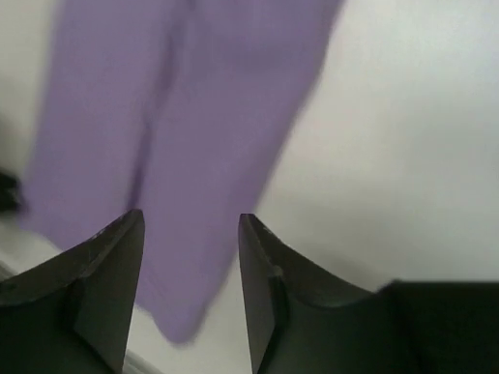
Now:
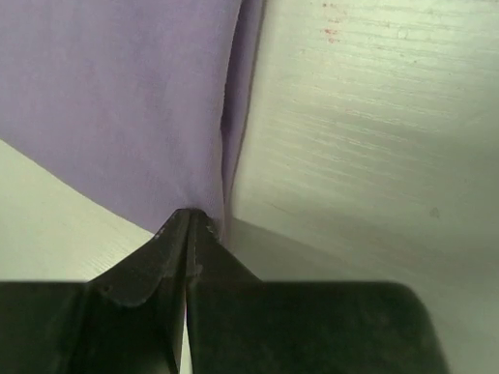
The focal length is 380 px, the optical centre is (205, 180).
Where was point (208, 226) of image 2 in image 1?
on the gripper
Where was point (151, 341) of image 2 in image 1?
on the gripper
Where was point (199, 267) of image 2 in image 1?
on the gripper
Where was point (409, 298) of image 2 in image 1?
on the gripper
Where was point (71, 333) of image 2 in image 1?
on the gripper
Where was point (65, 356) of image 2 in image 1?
on the gripper
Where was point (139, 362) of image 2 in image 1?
on the gripper
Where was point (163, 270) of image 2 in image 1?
on the gripper
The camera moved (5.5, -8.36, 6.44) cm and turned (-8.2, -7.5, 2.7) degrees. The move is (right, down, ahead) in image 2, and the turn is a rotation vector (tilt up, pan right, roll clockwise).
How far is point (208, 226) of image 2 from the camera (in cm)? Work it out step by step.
In image 1: it moves with the camera, so can't triangulate
Depth ≈ 12.7 cm
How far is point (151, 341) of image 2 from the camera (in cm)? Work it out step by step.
In image 1: it moves with the camera, so can't triangulate
Depth ≈ 6.5 cm
